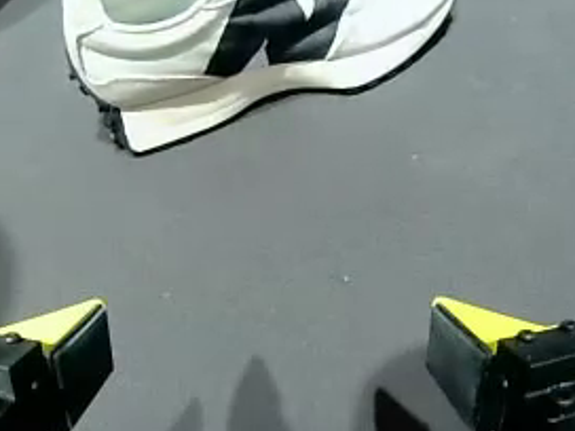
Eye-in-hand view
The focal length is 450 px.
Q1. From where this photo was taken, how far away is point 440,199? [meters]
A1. Estimated at 0.249 meters.

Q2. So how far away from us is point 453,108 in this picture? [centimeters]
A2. Close to 27.9 centimeters.

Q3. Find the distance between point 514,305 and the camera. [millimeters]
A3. Point 514,305 sits about 212 millimeters away.

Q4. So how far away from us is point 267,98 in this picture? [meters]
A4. 0.307 meters.

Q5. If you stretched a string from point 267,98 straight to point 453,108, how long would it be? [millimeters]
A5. It's about 129 millimeters.

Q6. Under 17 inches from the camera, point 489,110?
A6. Yes

